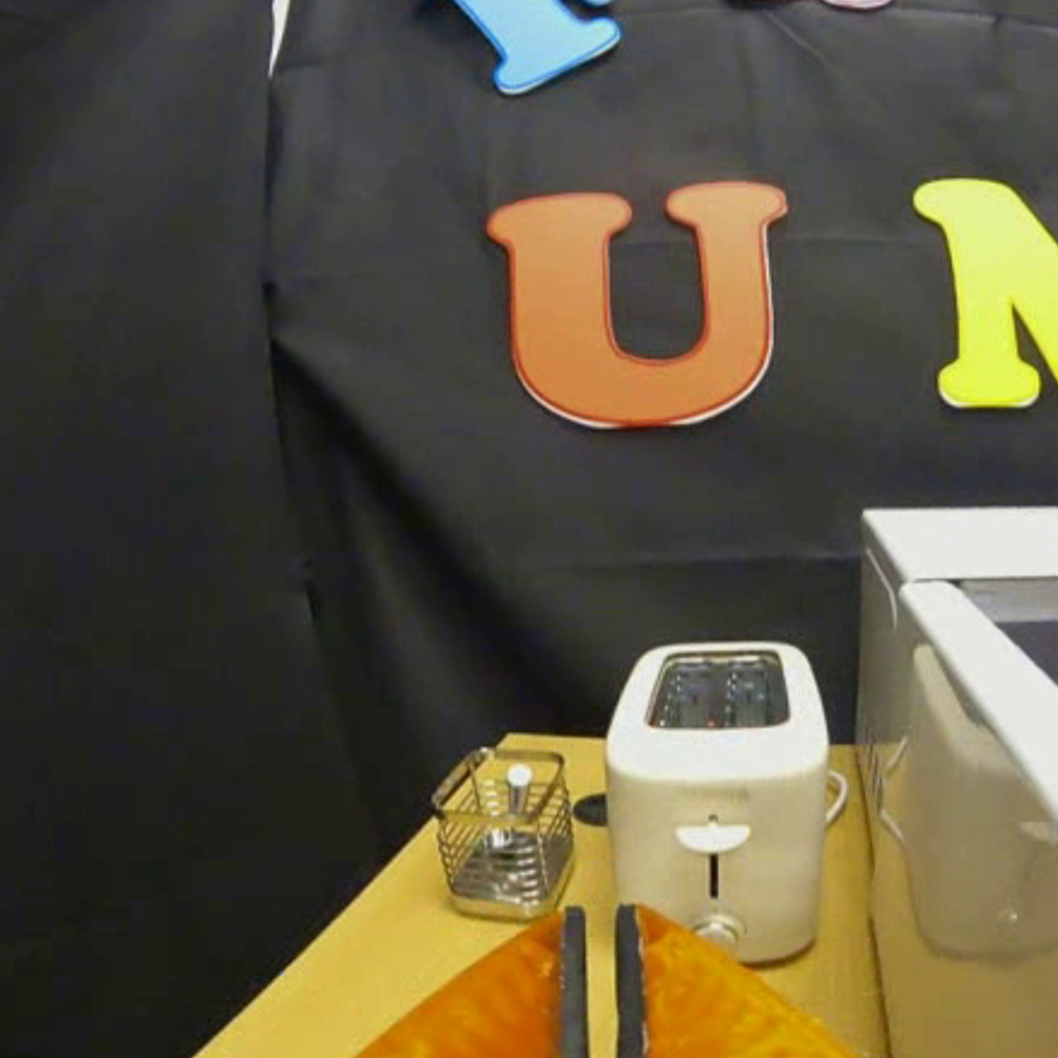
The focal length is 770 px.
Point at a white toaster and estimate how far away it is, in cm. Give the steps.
Location: (721, 760)
Opposite edges: (608, 802), (827, 802)
Size in pixels = 827 - 608 = 219 px
Physical size: about 10.8 cm
Depth = focal length * physical size / size in pixels = 770 * 10.8 / 219 = 38.0 cm
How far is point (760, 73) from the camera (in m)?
0.658
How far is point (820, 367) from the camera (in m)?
0.707
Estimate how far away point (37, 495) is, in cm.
51.2
